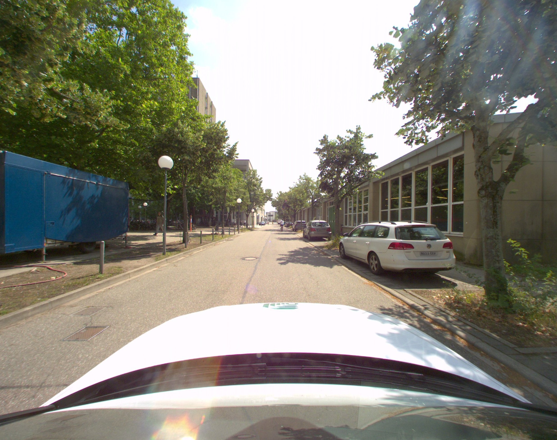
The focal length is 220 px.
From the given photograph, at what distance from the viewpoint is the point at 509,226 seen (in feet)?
23.0

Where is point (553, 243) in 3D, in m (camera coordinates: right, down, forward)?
(8.87, 0.75, 7.04)

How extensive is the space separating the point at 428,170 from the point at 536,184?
3428 millimetres

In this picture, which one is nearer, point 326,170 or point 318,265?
point 318,265

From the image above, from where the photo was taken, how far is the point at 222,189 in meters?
20.6

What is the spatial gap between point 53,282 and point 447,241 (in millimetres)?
9056

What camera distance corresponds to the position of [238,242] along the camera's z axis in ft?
49.6

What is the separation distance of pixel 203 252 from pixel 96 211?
4.33 metres

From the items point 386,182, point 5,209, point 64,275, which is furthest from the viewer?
point 386,182

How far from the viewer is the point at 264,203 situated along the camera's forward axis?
48.5 metres

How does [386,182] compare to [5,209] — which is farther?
[386,182]

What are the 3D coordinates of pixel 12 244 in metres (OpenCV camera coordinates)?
(-6.93, 0.64, 5.66)

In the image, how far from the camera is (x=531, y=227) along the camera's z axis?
7.03m

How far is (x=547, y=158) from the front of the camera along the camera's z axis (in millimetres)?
7033

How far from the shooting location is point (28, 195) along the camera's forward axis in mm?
6016

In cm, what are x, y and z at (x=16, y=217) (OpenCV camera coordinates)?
(-693, -5, 574)

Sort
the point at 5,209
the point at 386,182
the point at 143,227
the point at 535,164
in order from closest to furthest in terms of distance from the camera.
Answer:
the point at 5,209, the point at 535,164, the point at 386,182, the point at 143,227

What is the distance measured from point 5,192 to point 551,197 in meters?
15.9

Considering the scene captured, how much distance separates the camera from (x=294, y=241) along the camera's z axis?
16.7 metres

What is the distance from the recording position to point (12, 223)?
5.66 metres

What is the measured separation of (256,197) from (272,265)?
97.1 feet

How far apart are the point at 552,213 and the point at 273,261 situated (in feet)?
30.3

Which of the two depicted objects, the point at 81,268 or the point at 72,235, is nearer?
the point at 81,268
